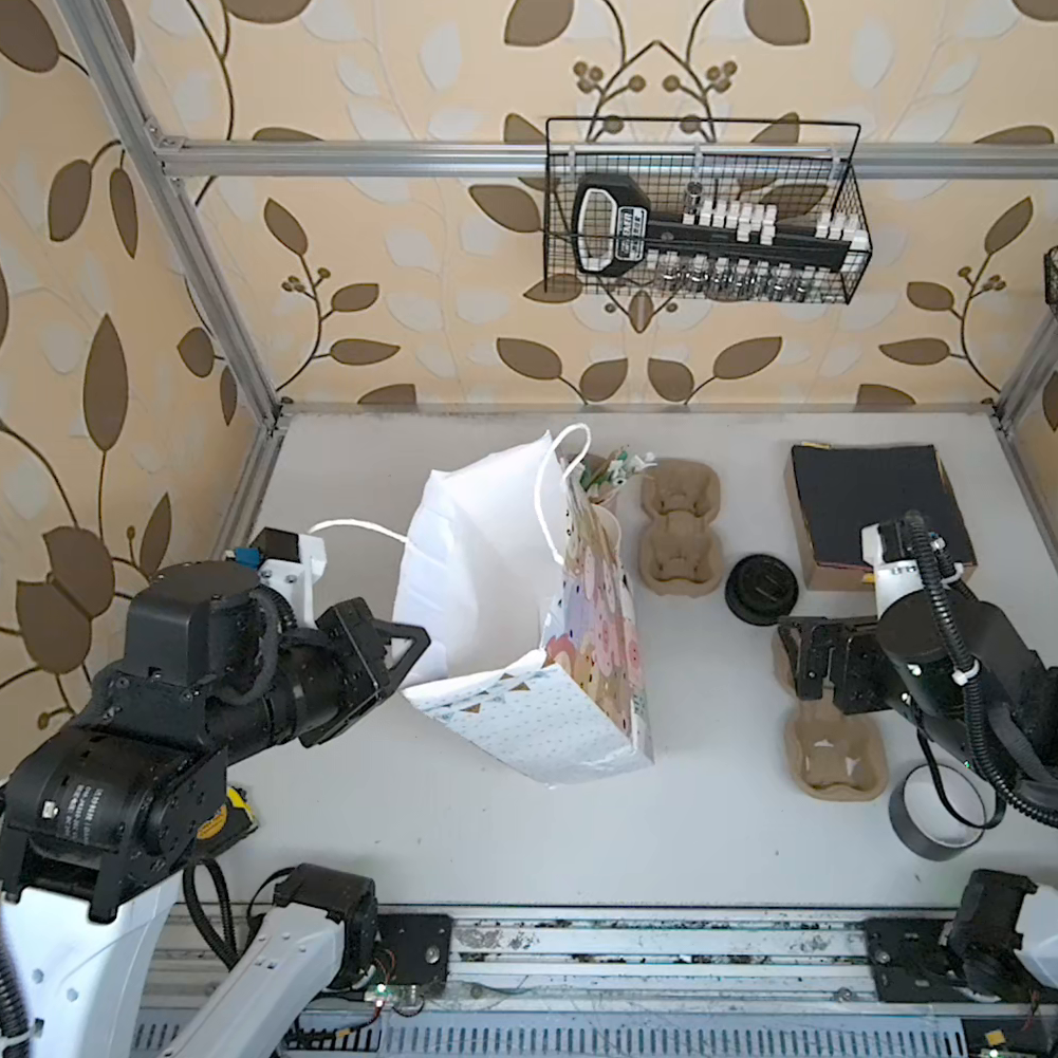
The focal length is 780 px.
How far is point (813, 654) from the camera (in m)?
0.585
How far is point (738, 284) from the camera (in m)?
0.898
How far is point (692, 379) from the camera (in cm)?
122.6
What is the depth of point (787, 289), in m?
0.896
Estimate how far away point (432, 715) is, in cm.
58.4
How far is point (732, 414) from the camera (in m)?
1.217
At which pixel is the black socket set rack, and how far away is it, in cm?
(717, 238), 85.2 cm
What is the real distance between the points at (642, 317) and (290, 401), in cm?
59.2
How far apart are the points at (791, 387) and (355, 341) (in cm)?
67.7
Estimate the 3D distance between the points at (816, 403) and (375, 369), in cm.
70.4
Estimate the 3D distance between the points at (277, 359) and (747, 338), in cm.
72.6
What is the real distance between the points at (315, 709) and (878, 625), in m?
0.357
